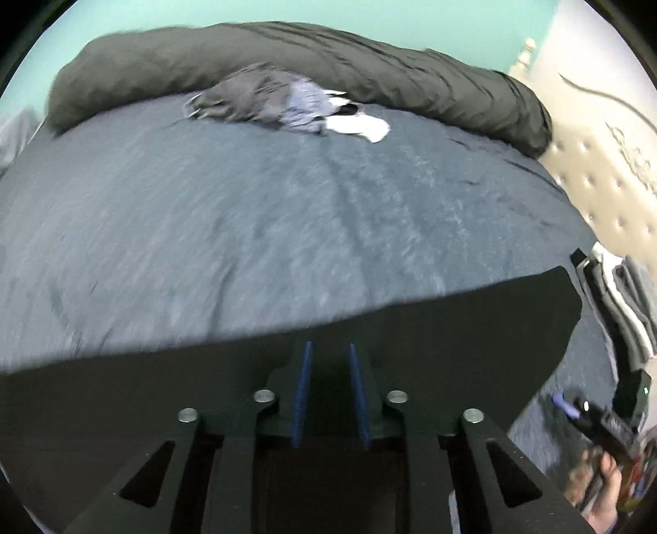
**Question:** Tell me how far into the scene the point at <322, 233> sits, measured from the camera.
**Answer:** About 11.3 inches.

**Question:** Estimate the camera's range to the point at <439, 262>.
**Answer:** It's about 12.3 inches away.

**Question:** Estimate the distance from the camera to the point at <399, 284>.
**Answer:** The point at <399, 284> sits about 10.9 inches away.

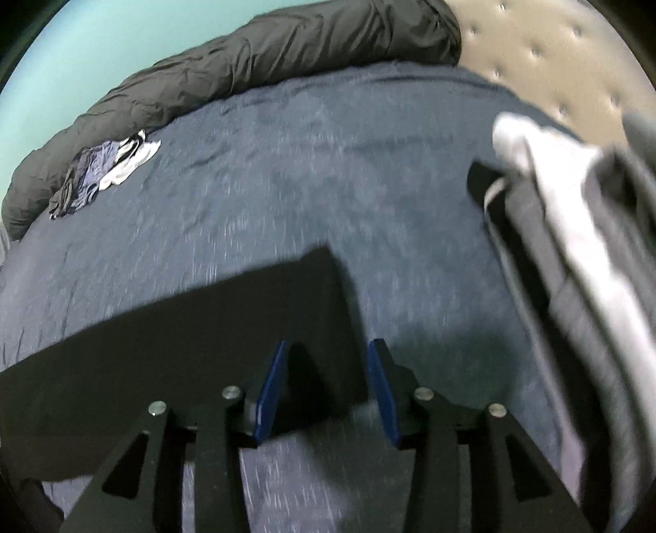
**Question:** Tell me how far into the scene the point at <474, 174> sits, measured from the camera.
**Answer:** About 7.2 inches.

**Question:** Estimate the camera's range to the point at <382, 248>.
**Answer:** It's about 7.5 inches away.

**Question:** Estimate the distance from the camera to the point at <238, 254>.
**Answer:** The point at <238, 254> sits about 8.2 inches away.

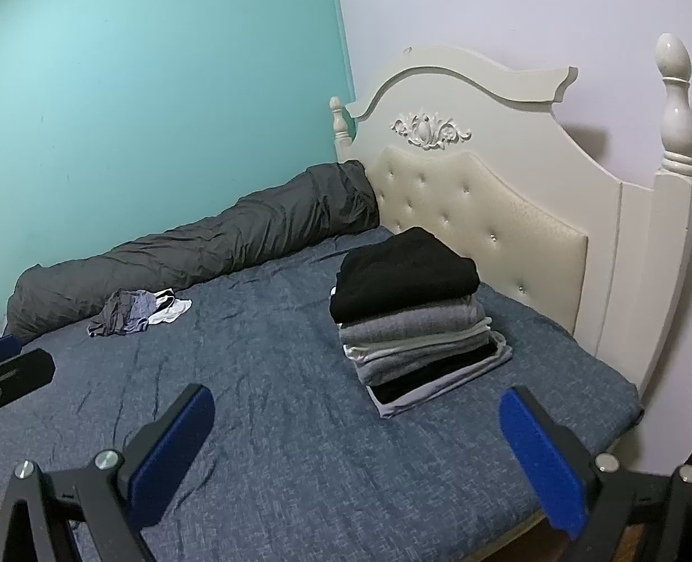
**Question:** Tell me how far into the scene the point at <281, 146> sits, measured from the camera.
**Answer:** About 57.5 inches.

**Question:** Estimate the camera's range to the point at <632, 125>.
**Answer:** It's about 16.0 inches away.

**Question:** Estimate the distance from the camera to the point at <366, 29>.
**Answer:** The point at <366, 29> sits about 44.9 inches away.

